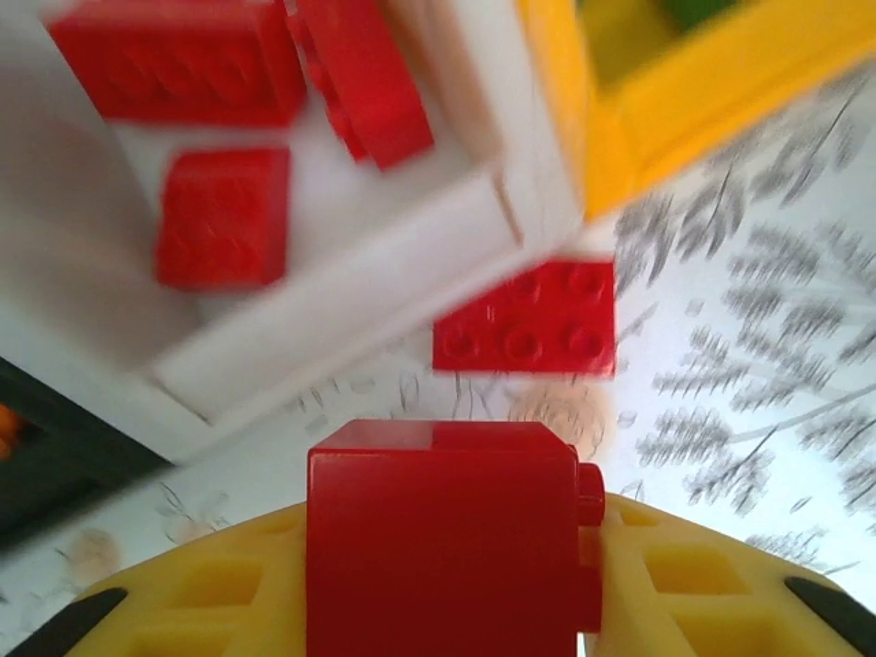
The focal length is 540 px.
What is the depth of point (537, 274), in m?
0.139
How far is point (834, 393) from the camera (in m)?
0.147
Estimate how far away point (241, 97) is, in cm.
15.7
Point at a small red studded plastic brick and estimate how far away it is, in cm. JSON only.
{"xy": [441, 527], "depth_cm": 7.4}
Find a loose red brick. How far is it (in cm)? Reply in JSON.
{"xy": [527, 318], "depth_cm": 13.9}
